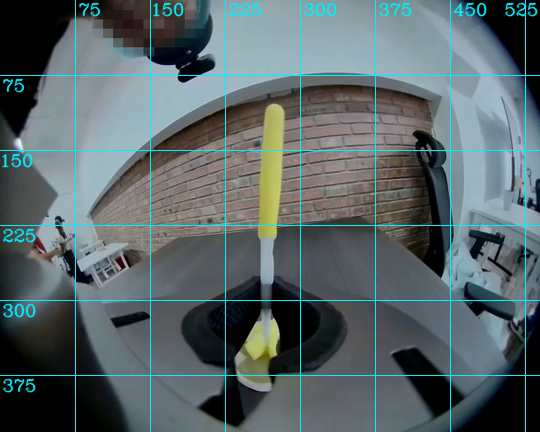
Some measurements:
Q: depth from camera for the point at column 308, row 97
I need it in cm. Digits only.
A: 47.3
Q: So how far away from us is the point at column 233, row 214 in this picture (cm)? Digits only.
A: 70.3
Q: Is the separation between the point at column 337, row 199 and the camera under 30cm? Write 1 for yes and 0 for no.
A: 0
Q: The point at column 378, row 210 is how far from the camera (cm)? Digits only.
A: 55.4
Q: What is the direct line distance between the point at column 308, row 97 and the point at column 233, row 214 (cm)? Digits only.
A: 72.5
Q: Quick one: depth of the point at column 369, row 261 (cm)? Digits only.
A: 28.6
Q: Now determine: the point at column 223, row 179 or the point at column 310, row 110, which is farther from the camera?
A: point at column 223, row 179
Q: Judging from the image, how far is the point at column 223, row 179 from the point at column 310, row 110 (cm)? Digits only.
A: 56.3
